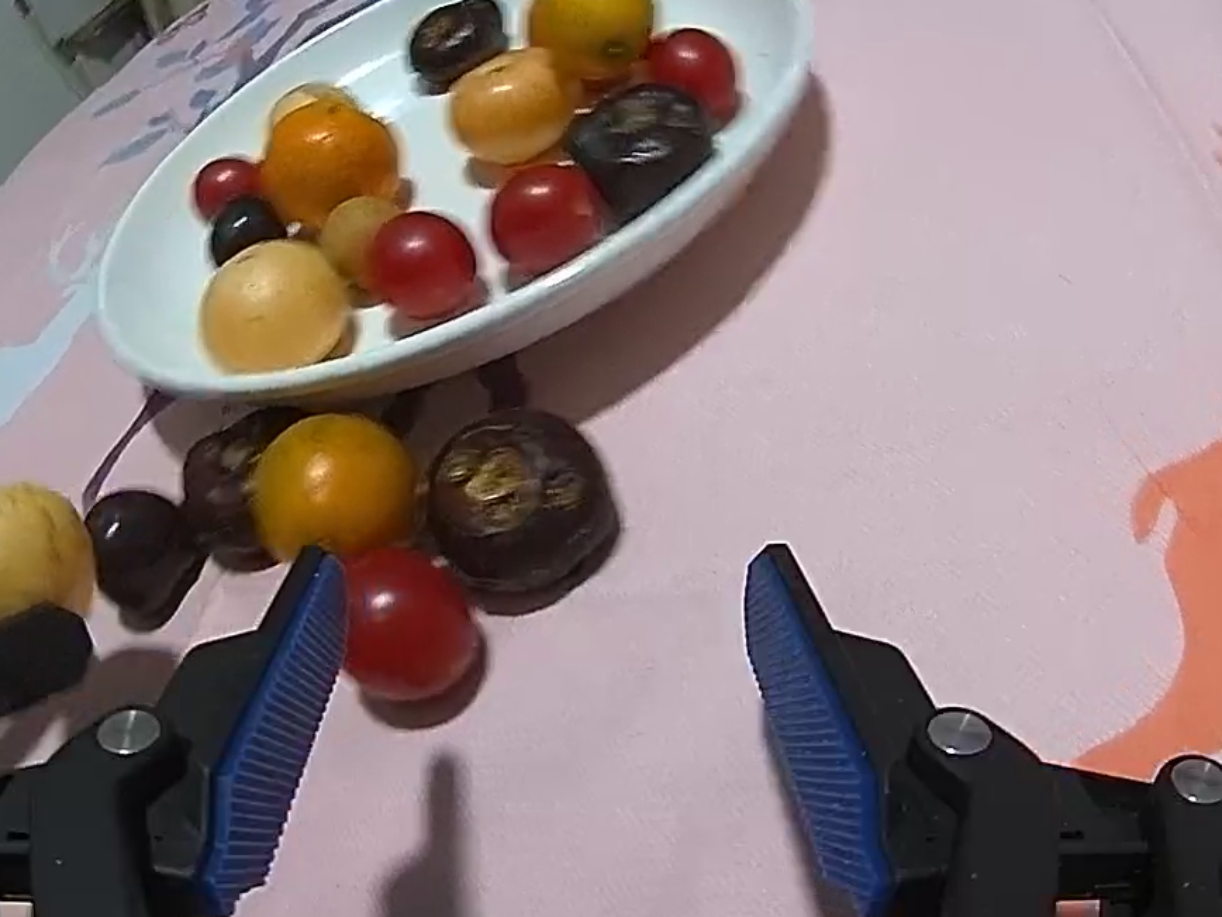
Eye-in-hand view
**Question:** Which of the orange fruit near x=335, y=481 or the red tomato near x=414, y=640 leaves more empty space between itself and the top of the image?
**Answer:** The red tomato.

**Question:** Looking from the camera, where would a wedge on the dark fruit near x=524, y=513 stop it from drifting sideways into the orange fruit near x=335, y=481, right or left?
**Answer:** Left.

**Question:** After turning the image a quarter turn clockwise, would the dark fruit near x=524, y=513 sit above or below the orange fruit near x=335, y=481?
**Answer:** Below.

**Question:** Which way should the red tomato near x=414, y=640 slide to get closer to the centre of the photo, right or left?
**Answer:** Right.

